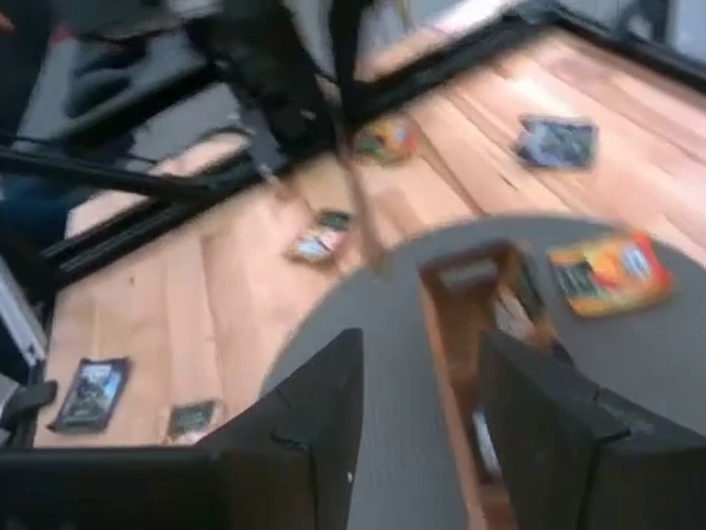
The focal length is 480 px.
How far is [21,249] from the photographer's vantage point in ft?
1.876

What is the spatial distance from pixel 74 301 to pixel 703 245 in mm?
653

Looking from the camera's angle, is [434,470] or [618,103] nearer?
[434,470]

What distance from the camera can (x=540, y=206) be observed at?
1.391ft

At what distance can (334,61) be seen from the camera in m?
0.208

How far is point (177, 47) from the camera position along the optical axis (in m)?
0.856

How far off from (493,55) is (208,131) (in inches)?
16.78

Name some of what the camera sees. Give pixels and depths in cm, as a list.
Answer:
- tray [459, 301]: 36.3 cm

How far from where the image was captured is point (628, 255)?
350 mm

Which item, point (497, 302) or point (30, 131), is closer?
point (497, 302)

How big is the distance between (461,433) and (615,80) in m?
0.433

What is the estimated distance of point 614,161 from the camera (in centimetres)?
42.7

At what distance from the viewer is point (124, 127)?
81.6 centimetres

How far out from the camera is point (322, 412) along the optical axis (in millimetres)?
66

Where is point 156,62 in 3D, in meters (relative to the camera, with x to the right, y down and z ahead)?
(-0.340, -0.352, 0.846)

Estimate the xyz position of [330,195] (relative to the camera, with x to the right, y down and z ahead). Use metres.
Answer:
(-0.025, -0.079, 0.545)

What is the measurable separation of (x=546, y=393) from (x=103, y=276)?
0.630 m

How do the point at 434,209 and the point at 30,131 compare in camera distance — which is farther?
the point at 30,131
